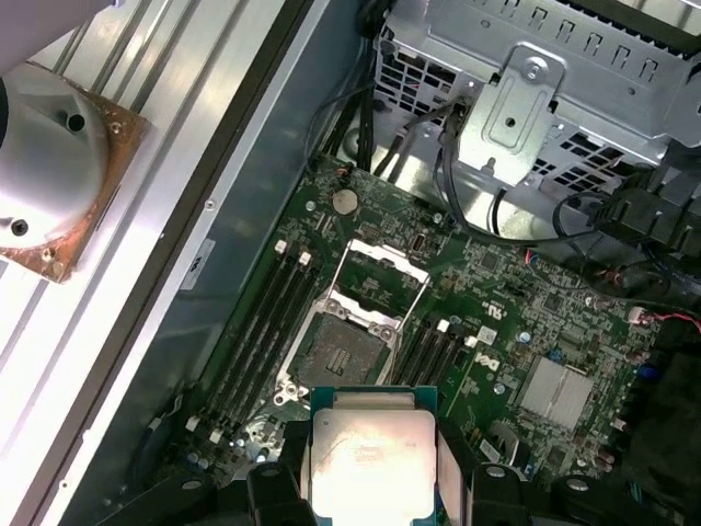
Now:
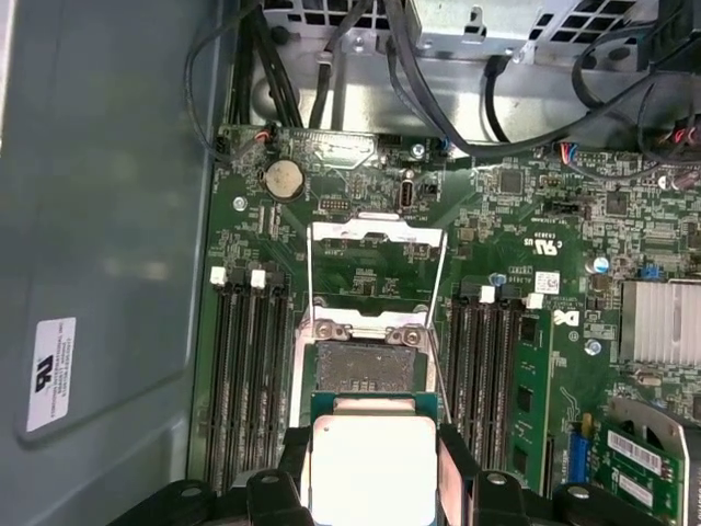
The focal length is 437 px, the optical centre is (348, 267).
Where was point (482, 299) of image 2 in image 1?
[438, 327]
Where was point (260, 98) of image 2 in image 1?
[349, 141]
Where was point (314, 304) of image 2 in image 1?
[333, 288]
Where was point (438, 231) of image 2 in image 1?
[425, 274]
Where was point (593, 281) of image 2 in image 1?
[516, 346]
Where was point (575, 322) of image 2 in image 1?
[494, 368]
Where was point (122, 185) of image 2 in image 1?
[261, 179]
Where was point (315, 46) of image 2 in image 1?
[399, 121]
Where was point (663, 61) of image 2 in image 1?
[599, 227]
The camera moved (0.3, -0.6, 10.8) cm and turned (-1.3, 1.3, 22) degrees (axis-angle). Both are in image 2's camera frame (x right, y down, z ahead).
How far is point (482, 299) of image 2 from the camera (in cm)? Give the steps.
Match in image 1: (438, 327)
Lens distortion: small
With the camera's turn undone = (438, 327) rotated by (1.3, -1.3, -22) degrees = (442, 281)
Parallax in x = 442 − 482 = -40 px
Pixels from centre = 442 − 348 = 94 px
Depth = (focal length × move right − pixels from centre × move ahead) ÷ parallax = (437 × 0.3 − 94 × 10.8) ÷ (-40) = (131.1 − 1015.2) ÷ (-40) = -884.1 ÷ (-40) = 22.1 cm
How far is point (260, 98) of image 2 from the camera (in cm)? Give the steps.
Match in image 1: (349, 141)
Lens distortion: small
With the camera's turn undone = (349, 141) rotated by (1.3, -1.3, -22) degrees = (290, 141)
Parallax in y = 141 − 98 = 43 px
Pixels from centre = 141 − 267 = -126 px
Depth = (focal length × move down − pixels from centre × move ahead) ÷ parallax = (437 × (-0.6) − (-126) × 10.8) ÷ 43 = (-262.2 − (-1360.8)) ÷ 43 = 1098.6 ÷ 43 = 25.5 cm
